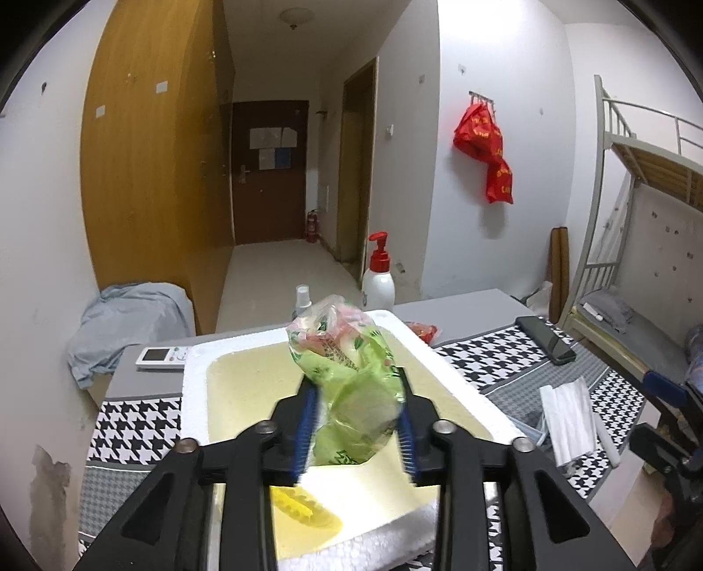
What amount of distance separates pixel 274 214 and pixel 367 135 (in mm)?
1966

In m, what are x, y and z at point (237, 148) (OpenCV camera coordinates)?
(-1.534, -2.078, 2.887)

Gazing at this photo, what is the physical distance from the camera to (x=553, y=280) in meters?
1.875

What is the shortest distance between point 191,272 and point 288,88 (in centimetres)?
311.2

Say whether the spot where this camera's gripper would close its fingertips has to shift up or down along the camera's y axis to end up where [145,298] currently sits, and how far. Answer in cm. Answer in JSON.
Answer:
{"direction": "up", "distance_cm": 6.7}

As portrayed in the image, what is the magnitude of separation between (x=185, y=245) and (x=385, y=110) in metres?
1.571

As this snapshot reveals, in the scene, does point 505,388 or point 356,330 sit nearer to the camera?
point 356,330

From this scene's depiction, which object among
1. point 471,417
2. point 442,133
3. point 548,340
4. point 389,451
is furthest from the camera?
point 442,133

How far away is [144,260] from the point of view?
103.6cm

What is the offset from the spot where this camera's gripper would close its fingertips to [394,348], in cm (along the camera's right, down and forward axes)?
(3.2, -0.2, 7.4)

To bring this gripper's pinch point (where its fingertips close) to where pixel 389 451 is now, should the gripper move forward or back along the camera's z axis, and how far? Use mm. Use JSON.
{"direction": "forward", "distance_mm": 132}

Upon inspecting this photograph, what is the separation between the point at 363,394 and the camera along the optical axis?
88mm

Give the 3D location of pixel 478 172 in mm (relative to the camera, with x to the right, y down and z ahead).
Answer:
(720, -771, 1307)

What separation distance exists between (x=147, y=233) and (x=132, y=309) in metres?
0.371

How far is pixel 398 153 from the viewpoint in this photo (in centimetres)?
151.7

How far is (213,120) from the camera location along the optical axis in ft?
5.216

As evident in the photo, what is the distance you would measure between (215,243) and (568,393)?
2.369m

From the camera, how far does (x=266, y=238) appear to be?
3.620 meters

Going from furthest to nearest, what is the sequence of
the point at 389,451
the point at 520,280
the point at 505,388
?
the point at 520,280
the point at 505,388
the point at 389,451

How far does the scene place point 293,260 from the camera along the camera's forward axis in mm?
3007

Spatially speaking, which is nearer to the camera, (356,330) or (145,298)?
(356,330)

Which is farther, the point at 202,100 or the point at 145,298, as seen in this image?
the point at 202,100

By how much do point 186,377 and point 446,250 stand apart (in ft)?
5.014

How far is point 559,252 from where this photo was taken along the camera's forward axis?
1.821 meters

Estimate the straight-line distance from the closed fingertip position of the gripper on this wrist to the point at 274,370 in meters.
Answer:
0.090

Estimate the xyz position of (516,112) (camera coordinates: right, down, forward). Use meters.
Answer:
(1.060, -1.260, 1.177)

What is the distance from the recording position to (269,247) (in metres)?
3.436
